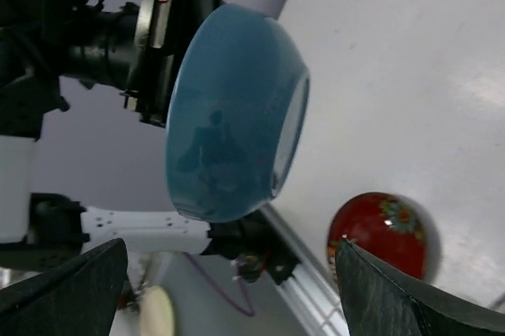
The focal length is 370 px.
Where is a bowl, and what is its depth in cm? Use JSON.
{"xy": [231, 116], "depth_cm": 15.0}
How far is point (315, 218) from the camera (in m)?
0.627
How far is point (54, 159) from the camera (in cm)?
76.1
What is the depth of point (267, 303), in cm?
70.0
